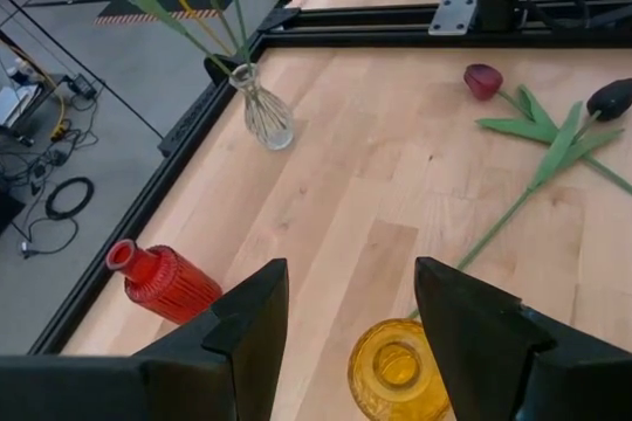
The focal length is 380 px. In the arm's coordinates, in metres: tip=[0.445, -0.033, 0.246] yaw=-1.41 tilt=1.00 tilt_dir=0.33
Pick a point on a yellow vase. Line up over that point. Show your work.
Yellow vase: pixel (397, 371)
Spot straight below the gripper: (395, 388)
Offset right in the image: about 0.003 m
Offset up in the image: about 0.011 m
Image right, in the arm's axes = (cos(yaw), sin(yaw)) = (cos(-1.41), sin(-1.41)) = (0.160, -0.987)
Image up, in the arm's axes = (-sin(yaw), cos(yaw)) = (0.987, 0.160)
Move = offset right * image right + offset up * image up = 0.003 * (0.160, -0.987) + 0.011 * (0.987, 0.160) = (0.011, -0.001) m
New position = tip + move = (0.445, -0.033) + (0.011, -0.001) = (0.456, -0.034) m
Distance to move = sqrt(0.011^2 + (-0.001)^2) = 0.011 m
Lined up before moving (within 0.02 m)? 0.011 < 0.02, so yes
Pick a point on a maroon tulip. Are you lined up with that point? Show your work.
Maroon tulip: pixel (483, 81)
Spot straight below the gripper: (395, 388)
Offset right in the image: about 0.138 m
Offset up in the image: about 0.330 m
Image right, in the arm's axes = (cos(yaw), sin(yaw)) = (cos(-1.41), sin(-1.41)) = (0.160, -0.987)
Image up, in the arm's axes = (-sin(yaw), cos(yaw)) = (0.987, 0.160)
Move = offset right * image right + offset up * image up = 0.138 * (0.160, -0.987) + 0.330 * (0.987, 0.160) = (0.348, -0.083) m
New position = tip + move = (0.445, -0.033) + (0.348, -0.083) = (0.793, -0.116) m
Distance to move = sqrt(0.348^2 + (-0.083)^2) = 0.358 m
Lined up (within 0.02 m)? 0.358 >= 0.02, so no
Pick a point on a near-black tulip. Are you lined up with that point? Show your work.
Near-black tulip: pixel (613, 96)
Spot straight below the gripper: (395, 388)
Offset right in the image: about 0.241 m
Offset up in the image: about 0.261 m
Image right, in the arm's axes = (cos(yaw), sin(yaw)) = (cos(-1.41), sin(-1.41)) = (0.160, -0.987)
Image up, in the arm's axes = (-sin(yaw), cos(yaw)) = (0.987, 0.160)
Move = offset right * image right + offset up * image up = 0.241 * (0.160, -0.987) + 0.261 * (0.987, 0.160) = (0.296, -0.196) m
New position = tip + move = (0.445, -0.033) + (0.296, -0.196) = (0.741, -0.229) m
Distance to move = sqrt(0.296^2 + (-0.196)^2) = 0.355 m
Lined up (within 0.02 m)? 0.355 >= 0.02, so no
